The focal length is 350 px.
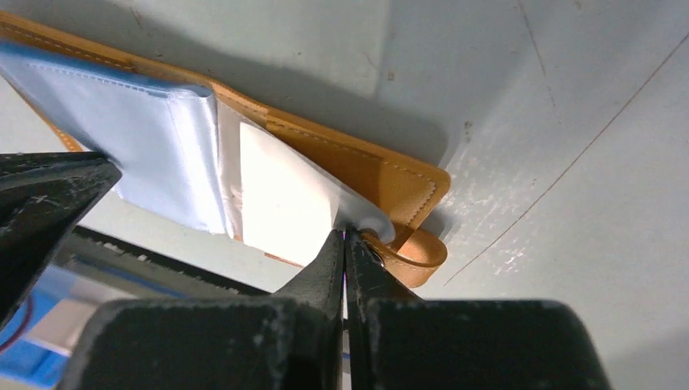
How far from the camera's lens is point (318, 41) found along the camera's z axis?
8.2 cm

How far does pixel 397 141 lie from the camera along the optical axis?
10.0 cm

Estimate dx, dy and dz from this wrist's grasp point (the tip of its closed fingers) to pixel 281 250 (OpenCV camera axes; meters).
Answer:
(-0.030, 0.008, 0.015)

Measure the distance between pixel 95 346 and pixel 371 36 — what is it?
73mm

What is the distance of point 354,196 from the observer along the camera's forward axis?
0.376 ft

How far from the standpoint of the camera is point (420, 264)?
0.12 m

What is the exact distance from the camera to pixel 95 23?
0.319 feet

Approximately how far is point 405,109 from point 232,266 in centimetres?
17.2

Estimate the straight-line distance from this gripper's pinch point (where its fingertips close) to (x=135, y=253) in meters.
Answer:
0.20

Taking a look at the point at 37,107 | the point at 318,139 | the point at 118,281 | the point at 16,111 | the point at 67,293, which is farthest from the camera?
the point at 67,293

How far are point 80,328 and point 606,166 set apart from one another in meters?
0.58

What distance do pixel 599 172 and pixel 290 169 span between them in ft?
0.28

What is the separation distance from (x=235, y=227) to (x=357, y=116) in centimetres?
9.0

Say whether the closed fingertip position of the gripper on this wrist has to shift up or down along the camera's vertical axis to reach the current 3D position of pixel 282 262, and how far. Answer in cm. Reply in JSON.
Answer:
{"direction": "down", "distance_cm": 1.9}

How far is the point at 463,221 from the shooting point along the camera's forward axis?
11.8cm

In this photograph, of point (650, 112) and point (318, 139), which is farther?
point (318, 139)

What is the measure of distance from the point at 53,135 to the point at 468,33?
17.8cm

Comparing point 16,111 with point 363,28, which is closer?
point 363,28

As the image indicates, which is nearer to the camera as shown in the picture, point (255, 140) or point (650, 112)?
point (650, 112)

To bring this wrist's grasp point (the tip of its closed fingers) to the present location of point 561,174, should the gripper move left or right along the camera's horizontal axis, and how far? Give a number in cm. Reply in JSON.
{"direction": "right", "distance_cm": 5.7}

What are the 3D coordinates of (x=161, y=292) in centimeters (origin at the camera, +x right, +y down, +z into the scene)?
(-17.1, 8.8, 31.8)

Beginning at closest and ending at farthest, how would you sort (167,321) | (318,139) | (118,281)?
(167,321), (318,139), (118,281)

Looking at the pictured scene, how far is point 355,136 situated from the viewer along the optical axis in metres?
0.10

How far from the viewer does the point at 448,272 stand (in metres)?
0.15

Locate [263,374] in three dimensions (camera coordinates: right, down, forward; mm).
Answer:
(-7, 15, 30)

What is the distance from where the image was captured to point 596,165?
0.09 metres

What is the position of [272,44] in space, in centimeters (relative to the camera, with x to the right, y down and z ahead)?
(-1.9, -3.8, 8.6)
